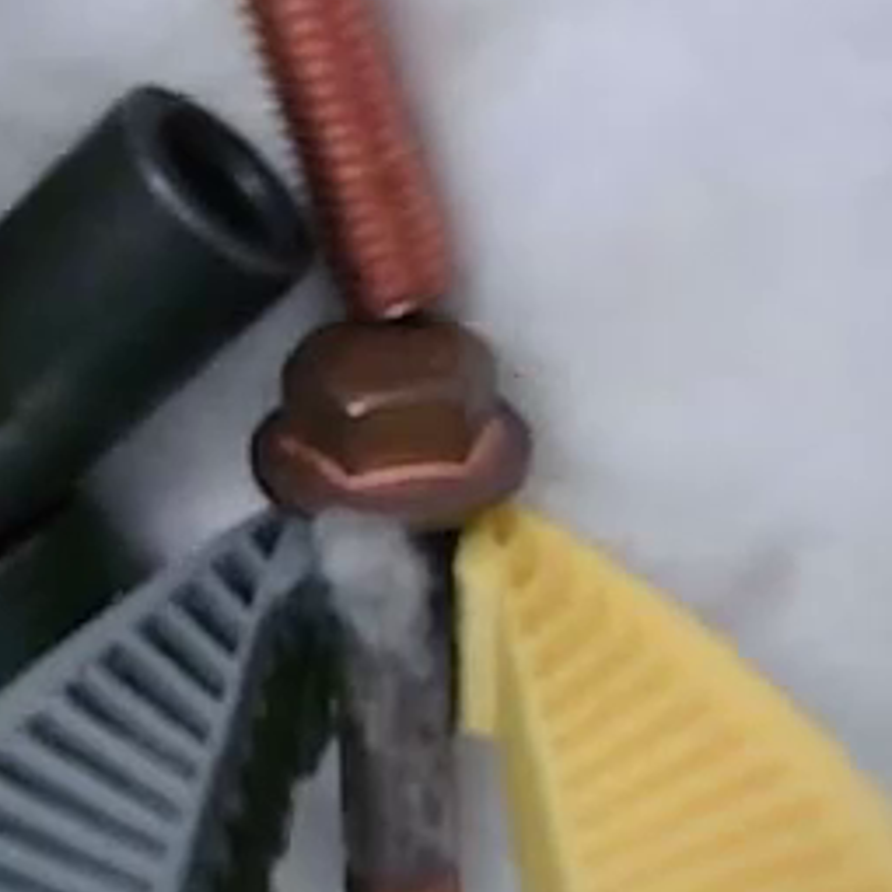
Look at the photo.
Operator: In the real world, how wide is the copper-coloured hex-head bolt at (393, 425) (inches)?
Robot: 0.8
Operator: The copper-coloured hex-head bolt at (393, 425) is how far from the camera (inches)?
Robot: 4.5
